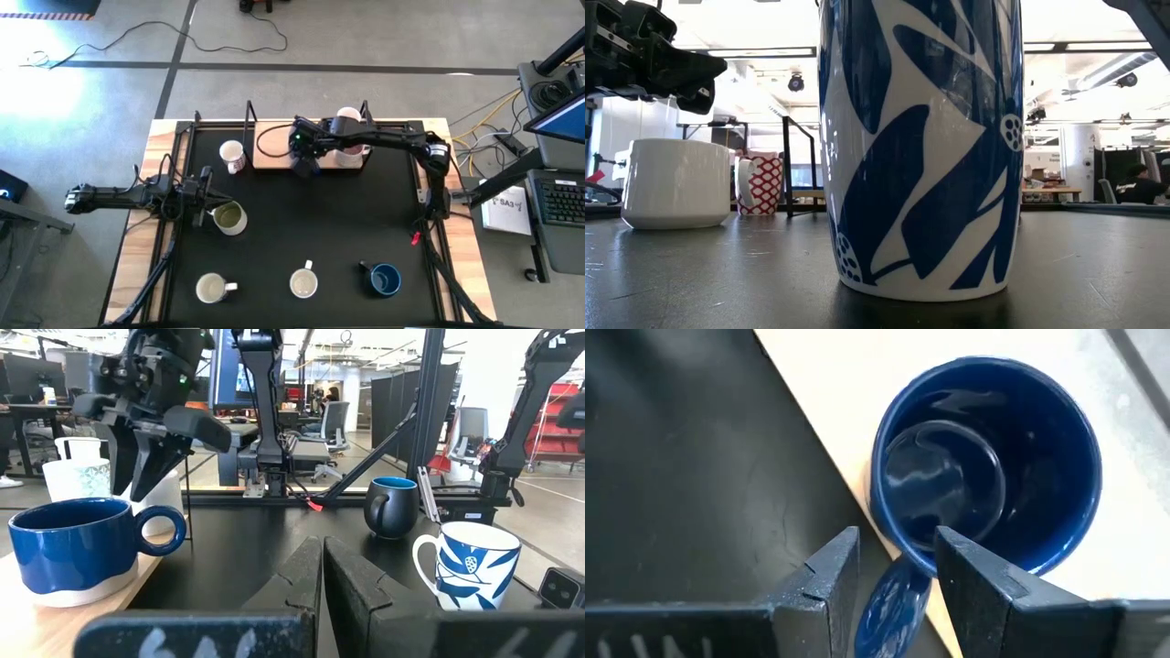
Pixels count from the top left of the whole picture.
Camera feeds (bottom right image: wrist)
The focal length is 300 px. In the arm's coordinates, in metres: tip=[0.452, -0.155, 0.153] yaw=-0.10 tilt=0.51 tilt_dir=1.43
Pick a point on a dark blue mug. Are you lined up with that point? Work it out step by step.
Dark blue mug: at (987, 466)
Where the gripper would land: (899, 544)
Gap right in the image ≈ 0.066 m
Gap up in the image ≈ 0.051 m
Image right, in the arm's axes = (cos(yaw), sin(yaw)) = (cos(-0.10), sin(-0.10)) = (0.995, -0.100)
Image up, in the arm's axes = (-sin(yaw), cos(yaw)) = (0.100, 0.995)
Move = gap right * image right + gap up * image up = 0.066 * (0.995, -0.100) + 0.051 * (0.100, 0.995) = (0.071, 0.044) m
Target = tip + move = (0.452, -0.155) + (0.071, 0.044) = (0.523, -0.111) m
Length of the move = sqrt(0.071^2 + 0.044^2) = 0.084 m
Lined up (within 0.02 m)? 0.084 >= 0.02, so no
